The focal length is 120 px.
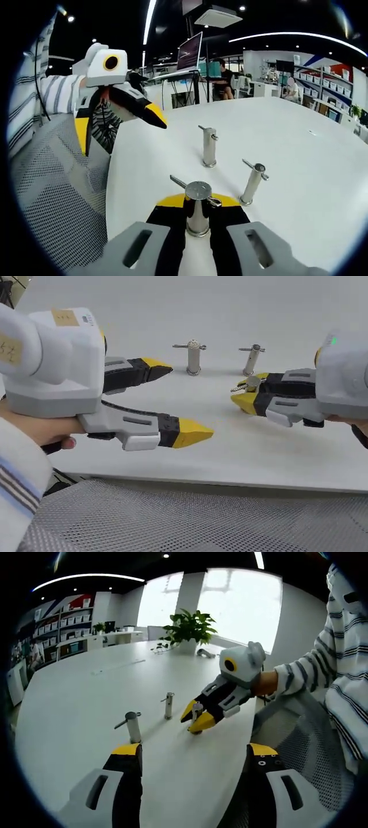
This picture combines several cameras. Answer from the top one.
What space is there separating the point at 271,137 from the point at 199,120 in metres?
0.231

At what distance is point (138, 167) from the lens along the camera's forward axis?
211mm

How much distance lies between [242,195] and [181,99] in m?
2.327

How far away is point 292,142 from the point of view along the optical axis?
0.237 metres

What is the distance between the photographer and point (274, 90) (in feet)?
9.304

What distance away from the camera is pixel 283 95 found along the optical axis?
9.470 feet

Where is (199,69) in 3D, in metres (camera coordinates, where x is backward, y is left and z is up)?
(-0.576, -0.039, 0.380)

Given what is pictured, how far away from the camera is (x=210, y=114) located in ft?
1.430

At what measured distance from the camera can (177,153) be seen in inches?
9.66

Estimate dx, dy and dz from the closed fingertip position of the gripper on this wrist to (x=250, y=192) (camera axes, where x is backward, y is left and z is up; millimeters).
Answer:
(7, -64, 2)

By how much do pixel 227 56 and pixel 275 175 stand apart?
22.354ft

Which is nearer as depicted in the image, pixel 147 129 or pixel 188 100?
pixel 147 129

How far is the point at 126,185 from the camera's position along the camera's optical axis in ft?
0.559

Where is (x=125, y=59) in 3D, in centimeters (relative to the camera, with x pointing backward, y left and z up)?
(-14.7, 11.0, 13.5)

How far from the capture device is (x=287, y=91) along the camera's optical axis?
2715mm

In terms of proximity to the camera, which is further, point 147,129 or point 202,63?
point 202,63

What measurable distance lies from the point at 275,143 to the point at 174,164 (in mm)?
236

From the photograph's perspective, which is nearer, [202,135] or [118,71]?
[118,71]

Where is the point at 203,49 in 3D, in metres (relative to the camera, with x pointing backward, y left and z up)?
(-1.476, -0.174, 1.401)

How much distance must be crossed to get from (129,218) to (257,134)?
0.330 meters

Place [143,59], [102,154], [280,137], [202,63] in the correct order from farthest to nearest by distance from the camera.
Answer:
[143,59]
[202,63]
[280,137]
[102,154]

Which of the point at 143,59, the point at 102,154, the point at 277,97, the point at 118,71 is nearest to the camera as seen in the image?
the point at 118,71

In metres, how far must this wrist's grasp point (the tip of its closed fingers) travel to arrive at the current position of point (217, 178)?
0.064

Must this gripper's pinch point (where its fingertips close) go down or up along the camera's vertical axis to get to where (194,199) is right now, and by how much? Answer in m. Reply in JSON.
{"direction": "up", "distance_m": 0.021}

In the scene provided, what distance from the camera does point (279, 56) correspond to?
3.311m

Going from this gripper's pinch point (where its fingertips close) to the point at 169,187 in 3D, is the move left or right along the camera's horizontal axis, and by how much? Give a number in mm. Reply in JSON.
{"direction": "left", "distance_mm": 37}

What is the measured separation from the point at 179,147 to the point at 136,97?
0.139 metres
